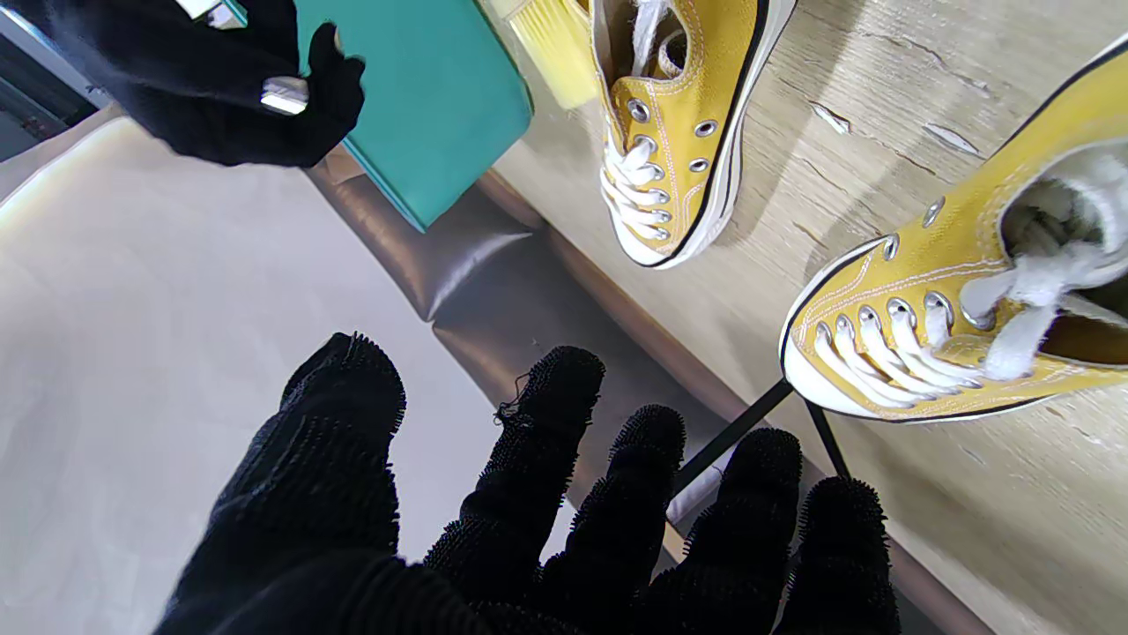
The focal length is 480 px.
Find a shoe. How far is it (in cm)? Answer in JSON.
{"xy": [957, 323], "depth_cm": 13.4}
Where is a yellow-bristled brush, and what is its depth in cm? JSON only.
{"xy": [550, 25], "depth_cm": 26.9}
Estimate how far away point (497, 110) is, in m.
0.41
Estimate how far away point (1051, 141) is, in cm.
9.3
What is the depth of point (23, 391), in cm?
67.6
